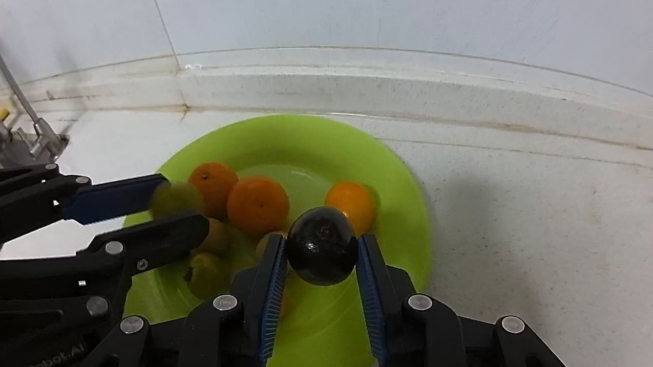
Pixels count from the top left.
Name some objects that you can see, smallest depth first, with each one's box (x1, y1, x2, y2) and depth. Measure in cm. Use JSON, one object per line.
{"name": "orange fruit", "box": [226, 176, 289, 238], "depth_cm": 18.3}
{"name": "orange fruit", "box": [324, 181, 375, 236], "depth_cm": 18.4}
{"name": "orange fruit", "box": [188, 162, 239, 220], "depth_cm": 20.0}

